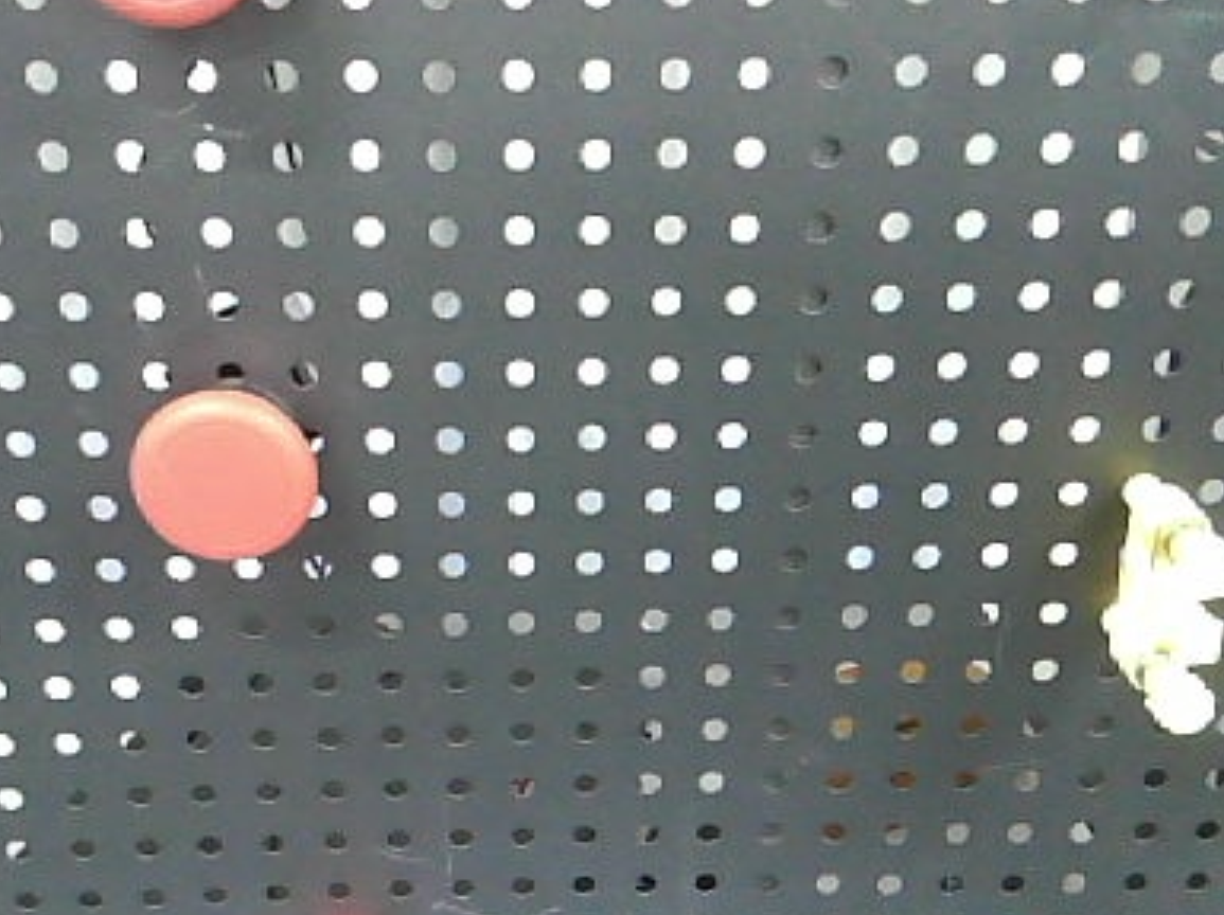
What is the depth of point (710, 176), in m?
0.324
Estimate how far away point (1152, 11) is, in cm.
31.3
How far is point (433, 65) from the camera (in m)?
0.314
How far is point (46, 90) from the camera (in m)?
0.315
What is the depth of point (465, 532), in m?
0.361
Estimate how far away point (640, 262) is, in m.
0.332
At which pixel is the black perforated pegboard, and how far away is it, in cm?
(681, 573), 36.6 cm
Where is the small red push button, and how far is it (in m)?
(220, 474), 0.326 m
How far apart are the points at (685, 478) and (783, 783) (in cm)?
8.8
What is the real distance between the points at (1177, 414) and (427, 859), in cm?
21.0
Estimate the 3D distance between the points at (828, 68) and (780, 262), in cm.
4.0
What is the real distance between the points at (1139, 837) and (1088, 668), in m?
0.054
